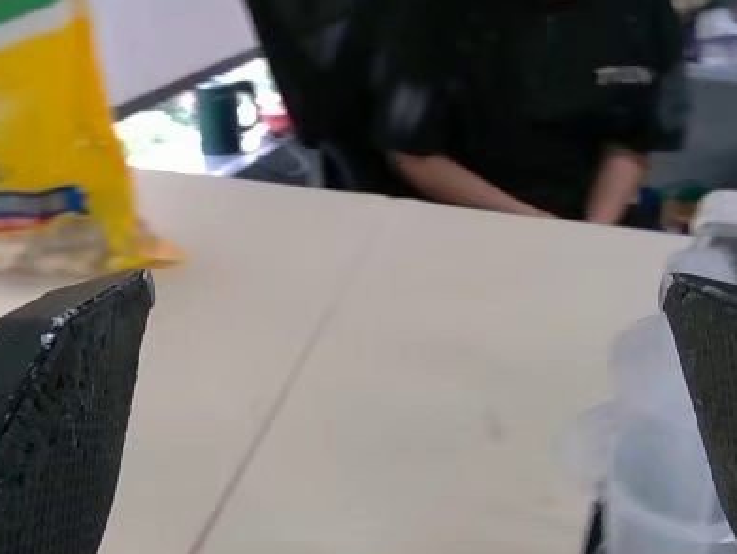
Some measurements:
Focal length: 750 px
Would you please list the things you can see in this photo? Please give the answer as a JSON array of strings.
["yellow bag", "pale tabletop", "dark green mug", "person in a black shirt", "translucent white plastic item", "black gripper fingers"]
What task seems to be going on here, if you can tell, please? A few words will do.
Unclear; nothing is being held
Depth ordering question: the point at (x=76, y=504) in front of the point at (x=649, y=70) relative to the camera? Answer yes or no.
Yes.
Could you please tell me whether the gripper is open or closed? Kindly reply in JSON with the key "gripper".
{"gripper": "open"}
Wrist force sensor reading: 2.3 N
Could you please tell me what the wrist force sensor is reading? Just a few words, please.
2.3 N
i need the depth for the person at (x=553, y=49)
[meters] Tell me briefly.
The camera is separated from the person at (x=553, y=49) by 1.023 m.
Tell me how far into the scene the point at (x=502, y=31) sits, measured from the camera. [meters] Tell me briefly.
In this image, the depth of the point at (x=502, y=31) is roughly 1.018 m.
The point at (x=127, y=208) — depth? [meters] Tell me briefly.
The z-distance from the camera to the point at (x=127, y=208) is 0.632 m.
